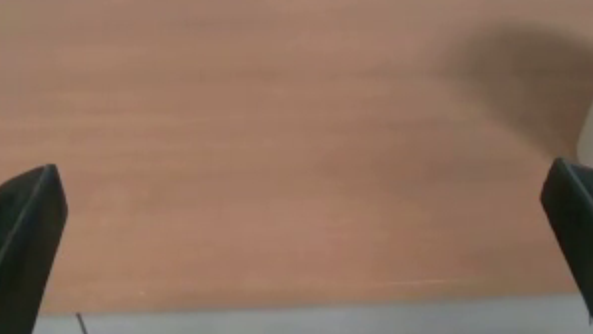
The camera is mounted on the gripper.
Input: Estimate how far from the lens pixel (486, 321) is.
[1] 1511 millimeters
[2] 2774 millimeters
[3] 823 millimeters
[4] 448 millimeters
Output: 4
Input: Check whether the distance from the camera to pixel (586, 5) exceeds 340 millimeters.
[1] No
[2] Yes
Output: 2
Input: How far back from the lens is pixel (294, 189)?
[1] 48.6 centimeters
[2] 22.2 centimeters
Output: 1
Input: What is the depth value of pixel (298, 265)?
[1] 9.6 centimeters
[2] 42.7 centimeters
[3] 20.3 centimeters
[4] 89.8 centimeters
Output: 2
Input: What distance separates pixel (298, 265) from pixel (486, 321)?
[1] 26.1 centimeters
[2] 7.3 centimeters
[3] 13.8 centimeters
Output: 3
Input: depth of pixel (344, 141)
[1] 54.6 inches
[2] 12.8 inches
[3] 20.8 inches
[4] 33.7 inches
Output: 3
